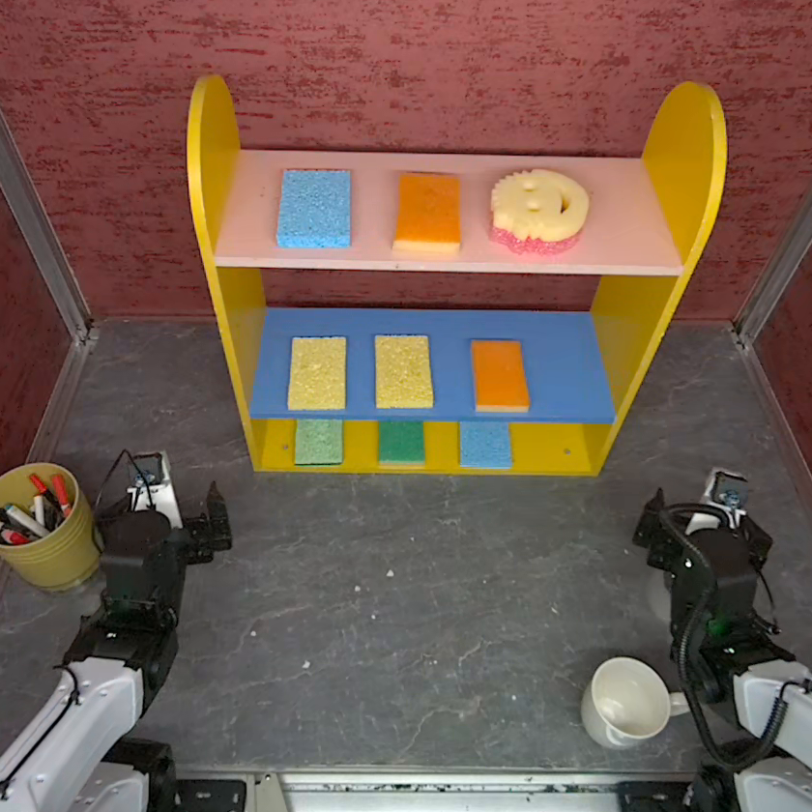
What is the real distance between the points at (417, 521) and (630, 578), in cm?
29.7
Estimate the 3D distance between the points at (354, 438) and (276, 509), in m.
0.155
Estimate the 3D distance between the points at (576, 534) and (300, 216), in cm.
57.8
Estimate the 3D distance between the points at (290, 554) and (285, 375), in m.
0.245
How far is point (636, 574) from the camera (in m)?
0.947
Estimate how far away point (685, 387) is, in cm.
115.5
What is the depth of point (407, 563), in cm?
95.0
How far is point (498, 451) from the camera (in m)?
1.038
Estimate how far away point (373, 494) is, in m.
1.023
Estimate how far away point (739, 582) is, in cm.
64.3
